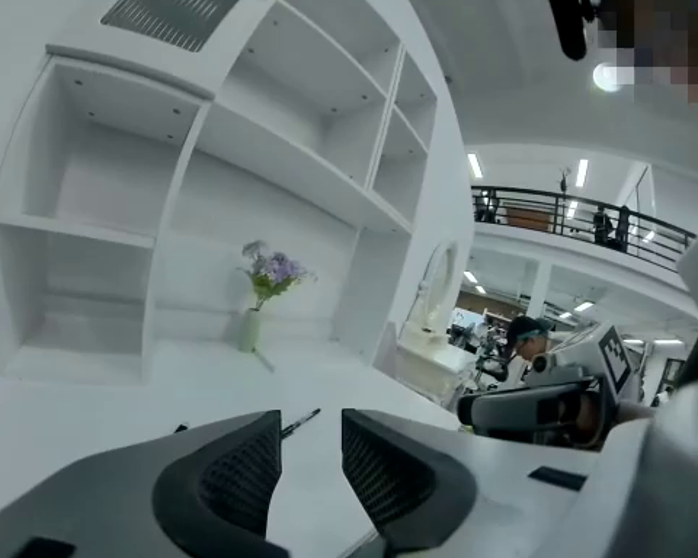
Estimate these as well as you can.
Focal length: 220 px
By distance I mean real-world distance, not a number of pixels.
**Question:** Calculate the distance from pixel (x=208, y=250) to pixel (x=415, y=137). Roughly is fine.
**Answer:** 31 in

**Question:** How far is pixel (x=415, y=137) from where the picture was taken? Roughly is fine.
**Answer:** 29 in

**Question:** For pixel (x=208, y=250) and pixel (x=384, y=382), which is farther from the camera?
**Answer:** pixel (x=384, y=382)

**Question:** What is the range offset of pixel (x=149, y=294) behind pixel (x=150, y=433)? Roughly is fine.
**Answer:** 3 in

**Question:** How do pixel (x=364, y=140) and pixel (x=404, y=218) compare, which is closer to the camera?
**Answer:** pixel (x=364, y=140)

